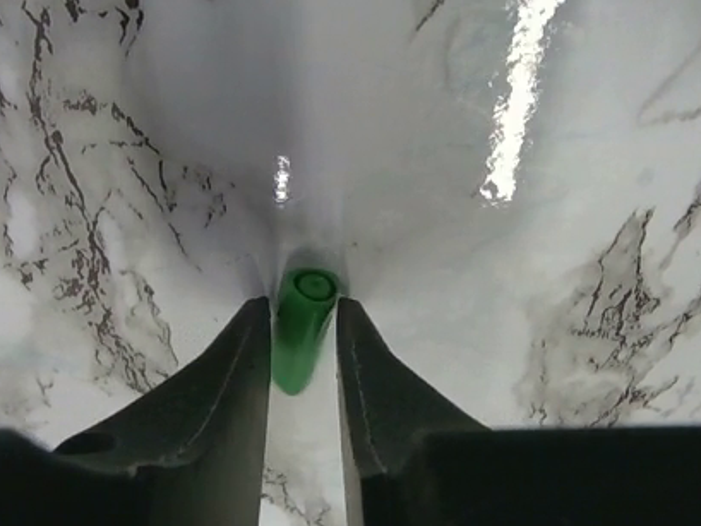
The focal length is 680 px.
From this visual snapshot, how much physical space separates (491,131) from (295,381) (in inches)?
3.02

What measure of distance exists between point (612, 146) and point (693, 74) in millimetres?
18

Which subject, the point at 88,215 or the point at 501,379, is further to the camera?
the point at 501,379

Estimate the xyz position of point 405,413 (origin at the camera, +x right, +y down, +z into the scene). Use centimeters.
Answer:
(0.7, 1.9, 8.6)

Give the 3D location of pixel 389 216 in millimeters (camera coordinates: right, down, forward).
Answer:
(8, -10, 138)

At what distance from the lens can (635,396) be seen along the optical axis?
18.4 cm

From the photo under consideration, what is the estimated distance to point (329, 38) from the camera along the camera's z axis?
110 mm

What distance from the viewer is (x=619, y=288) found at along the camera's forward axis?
15.5 centimetres

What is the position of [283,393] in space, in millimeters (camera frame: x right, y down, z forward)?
(-18, 34, 178)

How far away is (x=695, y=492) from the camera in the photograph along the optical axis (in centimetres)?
3.4

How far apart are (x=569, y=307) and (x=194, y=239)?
8.7 centimetres

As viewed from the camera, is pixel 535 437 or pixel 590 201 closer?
pixel 535 437

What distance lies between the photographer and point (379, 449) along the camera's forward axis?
73mm

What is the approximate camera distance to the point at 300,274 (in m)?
0.147

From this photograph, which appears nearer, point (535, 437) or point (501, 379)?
point (535, 437)

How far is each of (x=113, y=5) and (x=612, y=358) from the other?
0.461 feet

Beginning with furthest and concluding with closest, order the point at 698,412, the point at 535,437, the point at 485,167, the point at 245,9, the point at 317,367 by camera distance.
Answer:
the point at 698,412
the point at 317,367
the point at 485,167
the point at 245,9
the point at 535,437

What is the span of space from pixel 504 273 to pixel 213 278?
0.211ft

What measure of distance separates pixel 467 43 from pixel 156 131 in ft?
0.188

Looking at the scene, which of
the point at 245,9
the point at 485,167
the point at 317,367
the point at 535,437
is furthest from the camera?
the point at 317,367

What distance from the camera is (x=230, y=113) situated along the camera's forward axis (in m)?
0.119

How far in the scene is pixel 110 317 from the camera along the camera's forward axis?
155 millimetres

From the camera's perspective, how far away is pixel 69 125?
11.9 cm
